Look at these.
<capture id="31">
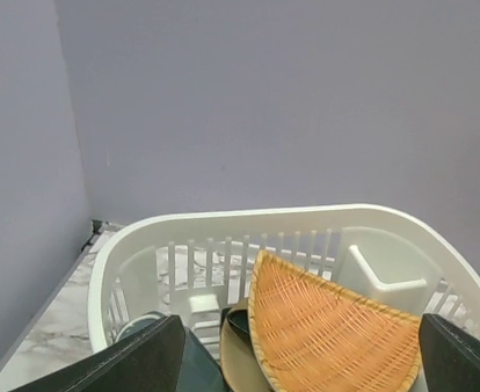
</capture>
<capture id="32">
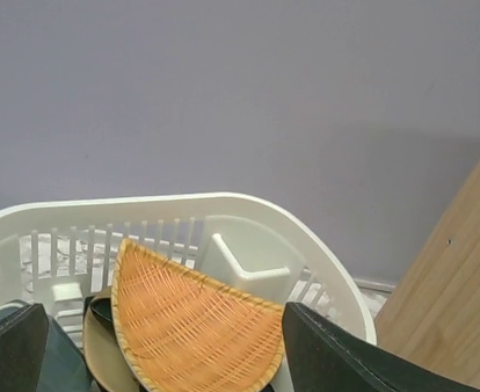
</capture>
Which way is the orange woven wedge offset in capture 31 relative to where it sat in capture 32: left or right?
Right
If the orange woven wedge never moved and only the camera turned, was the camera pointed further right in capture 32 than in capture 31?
Yes
